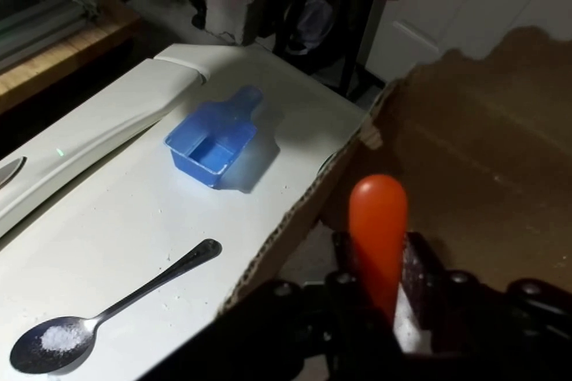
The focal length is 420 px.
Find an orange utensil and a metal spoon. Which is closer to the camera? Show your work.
Orange utensil: pixel (377, 204), depth ≈ 15.1 cm
Metal spoon: pixel (33, 359), depth ≈ 31.0 cm
Compare the depths: 15.1 < 31.0
Closer to the camera: orange utensil
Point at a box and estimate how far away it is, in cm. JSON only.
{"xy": [524, 152], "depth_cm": 17.3}
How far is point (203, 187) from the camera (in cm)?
43.1
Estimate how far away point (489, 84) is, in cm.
16.3
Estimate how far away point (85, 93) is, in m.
0.711
